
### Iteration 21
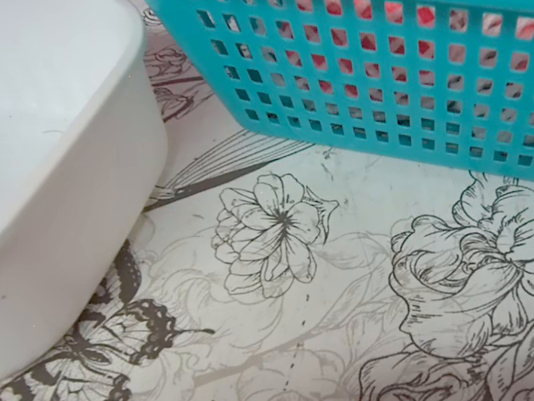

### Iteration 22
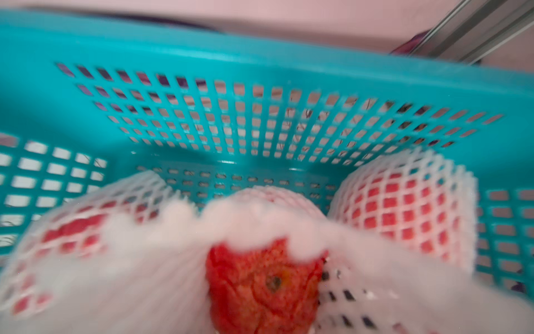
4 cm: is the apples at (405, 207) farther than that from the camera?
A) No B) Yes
B
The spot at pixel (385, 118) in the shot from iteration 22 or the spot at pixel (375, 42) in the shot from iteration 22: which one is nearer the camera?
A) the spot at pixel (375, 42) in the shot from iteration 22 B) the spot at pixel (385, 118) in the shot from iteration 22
B
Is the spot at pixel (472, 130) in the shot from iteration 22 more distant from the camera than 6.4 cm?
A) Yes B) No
A
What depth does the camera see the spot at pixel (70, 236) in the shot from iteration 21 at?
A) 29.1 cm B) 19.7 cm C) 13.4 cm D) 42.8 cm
B
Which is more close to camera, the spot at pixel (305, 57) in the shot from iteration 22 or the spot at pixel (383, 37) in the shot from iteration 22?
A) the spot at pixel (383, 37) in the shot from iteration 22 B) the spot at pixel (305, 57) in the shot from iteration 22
B
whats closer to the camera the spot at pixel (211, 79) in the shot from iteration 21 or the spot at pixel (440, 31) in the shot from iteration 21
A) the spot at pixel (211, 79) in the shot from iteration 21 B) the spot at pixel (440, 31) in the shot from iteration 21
B
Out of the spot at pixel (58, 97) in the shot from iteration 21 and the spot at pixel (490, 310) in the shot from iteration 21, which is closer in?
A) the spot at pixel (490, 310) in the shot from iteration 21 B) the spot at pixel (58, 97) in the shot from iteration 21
A
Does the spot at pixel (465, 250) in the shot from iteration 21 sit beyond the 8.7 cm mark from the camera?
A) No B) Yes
B
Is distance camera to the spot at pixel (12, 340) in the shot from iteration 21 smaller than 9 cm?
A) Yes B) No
B
